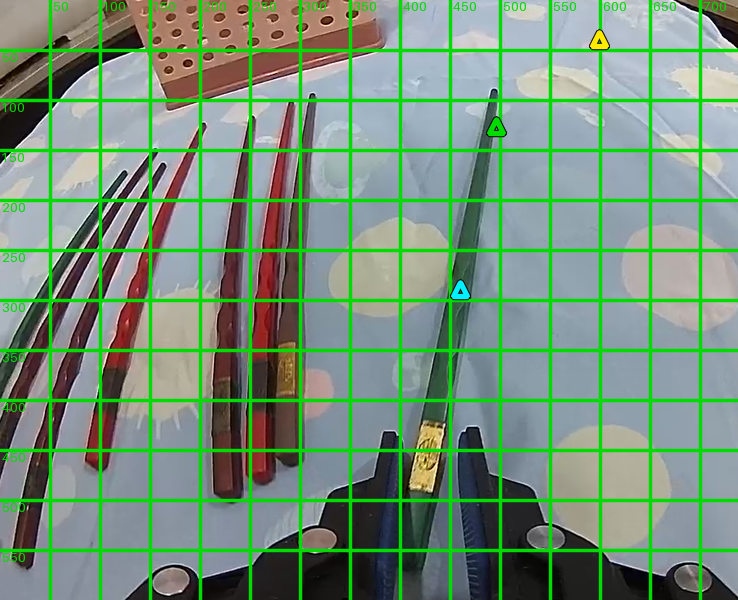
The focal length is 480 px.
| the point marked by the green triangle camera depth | 226 mm. |
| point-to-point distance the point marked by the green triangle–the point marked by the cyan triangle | 111 mm. |
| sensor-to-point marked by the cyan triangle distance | 162 mm. |
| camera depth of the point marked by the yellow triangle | 283 mm. |
